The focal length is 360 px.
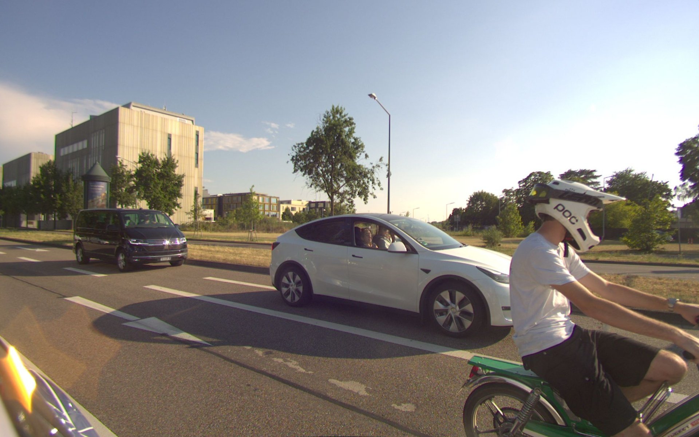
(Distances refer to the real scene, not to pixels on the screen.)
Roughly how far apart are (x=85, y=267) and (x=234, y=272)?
560 cm

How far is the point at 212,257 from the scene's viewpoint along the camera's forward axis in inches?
544

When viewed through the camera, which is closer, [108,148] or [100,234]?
[100,234]

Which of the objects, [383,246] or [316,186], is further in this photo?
[316,186]

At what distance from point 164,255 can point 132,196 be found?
4703cm

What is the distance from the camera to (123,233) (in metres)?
11.2

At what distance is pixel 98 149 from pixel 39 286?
3221 inches

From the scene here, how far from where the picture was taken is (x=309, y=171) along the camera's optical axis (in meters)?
31.2

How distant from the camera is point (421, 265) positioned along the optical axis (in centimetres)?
491

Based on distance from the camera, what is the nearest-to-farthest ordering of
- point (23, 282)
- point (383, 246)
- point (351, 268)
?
point (351, 268) < point (383, 246) < point (23, 282)

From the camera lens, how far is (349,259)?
559 centimetres

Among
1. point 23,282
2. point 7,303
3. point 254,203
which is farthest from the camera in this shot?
point 254,203

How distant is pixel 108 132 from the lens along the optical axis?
240ft

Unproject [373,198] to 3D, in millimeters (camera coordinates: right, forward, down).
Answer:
(2343, 28852, -1453)

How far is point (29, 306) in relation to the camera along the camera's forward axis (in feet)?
21.7

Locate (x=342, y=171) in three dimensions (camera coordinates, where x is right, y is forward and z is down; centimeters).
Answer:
(-13, 2906, -356)

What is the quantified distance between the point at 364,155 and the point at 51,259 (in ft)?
68.8

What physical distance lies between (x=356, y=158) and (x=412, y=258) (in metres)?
26.8

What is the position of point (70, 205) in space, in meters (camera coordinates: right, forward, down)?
(-47.66, 63.16, -1.93)

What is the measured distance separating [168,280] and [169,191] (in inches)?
1614

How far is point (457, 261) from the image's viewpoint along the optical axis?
4654mm

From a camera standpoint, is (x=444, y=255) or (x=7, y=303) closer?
(x=444, y=255)

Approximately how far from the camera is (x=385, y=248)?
5.49 metres
